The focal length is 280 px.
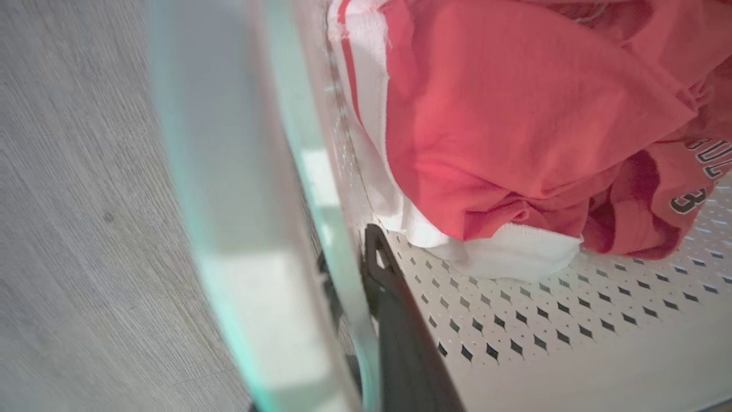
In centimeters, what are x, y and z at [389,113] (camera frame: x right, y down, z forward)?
(1.0, -3.3, 11.1)

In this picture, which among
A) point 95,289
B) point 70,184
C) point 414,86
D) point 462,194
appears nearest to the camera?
point 414,86

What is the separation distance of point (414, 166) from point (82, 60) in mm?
293

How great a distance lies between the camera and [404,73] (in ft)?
0.362

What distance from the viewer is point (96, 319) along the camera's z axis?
30.0cm

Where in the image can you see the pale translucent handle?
[245,229]

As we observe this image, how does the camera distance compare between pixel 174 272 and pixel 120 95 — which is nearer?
pixel 120 95

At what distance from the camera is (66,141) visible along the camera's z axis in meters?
0.238

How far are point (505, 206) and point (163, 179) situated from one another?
286 millimetres

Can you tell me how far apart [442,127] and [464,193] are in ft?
0.114

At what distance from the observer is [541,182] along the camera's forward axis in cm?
13.0

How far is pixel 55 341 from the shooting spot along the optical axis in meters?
0.303

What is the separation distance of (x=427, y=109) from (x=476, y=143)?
2.8 centimetres

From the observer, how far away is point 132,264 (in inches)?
11.16

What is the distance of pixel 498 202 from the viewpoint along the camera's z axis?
0.140m

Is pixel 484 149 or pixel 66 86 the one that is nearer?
pixel 484 149

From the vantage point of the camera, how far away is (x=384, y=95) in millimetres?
110

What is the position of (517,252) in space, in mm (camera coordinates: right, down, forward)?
(84, 31, 153)
